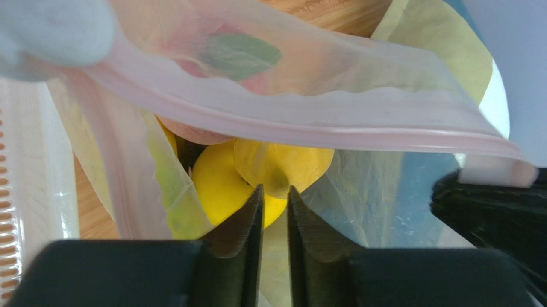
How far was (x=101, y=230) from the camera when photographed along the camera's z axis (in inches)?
10.50

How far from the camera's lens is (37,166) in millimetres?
233

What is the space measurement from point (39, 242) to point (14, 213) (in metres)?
0.031

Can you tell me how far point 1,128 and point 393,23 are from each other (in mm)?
445

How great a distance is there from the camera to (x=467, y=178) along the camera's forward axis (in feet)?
0.278

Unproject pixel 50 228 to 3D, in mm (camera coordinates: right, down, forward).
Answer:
(-200, 64, 241)

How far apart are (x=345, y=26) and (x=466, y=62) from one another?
177 mm

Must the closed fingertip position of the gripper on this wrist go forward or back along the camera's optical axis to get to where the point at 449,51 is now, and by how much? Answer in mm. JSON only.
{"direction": "forward", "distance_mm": 190}

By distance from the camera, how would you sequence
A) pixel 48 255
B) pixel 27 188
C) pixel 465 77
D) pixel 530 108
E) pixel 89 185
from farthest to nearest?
pixel 530 108 > pixel 465 77 > pixel 89 185 > pixel 27 188 > pixel 48 255

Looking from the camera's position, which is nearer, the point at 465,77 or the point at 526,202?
the point at 526,202

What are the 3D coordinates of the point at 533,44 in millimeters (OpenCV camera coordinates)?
(404, -176, 434)

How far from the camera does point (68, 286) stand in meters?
0.041

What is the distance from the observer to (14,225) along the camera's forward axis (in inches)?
8.93

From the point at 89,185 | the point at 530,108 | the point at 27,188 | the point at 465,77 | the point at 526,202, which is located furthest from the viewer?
the point at 530,108

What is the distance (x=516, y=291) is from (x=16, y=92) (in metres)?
0.314

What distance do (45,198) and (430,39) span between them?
0.448 m

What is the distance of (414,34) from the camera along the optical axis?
0.359 m

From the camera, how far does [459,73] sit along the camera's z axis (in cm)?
33.2

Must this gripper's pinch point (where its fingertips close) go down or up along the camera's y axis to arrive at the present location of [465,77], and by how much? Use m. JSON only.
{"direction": "up", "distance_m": 0.116}

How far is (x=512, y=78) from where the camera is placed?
1.549 feet

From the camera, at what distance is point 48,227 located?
9.45 inches

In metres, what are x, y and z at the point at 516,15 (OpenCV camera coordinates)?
(0.376, -0.220, 0.431)

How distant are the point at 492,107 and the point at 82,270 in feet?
1.526

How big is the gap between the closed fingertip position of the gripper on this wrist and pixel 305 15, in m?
0.323

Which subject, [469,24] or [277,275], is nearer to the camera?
[277,275]

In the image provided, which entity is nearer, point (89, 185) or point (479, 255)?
point (479, 255)

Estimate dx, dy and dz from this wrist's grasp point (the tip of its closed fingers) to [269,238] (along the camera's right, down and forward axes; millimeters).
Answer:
(-6, 61, 117)
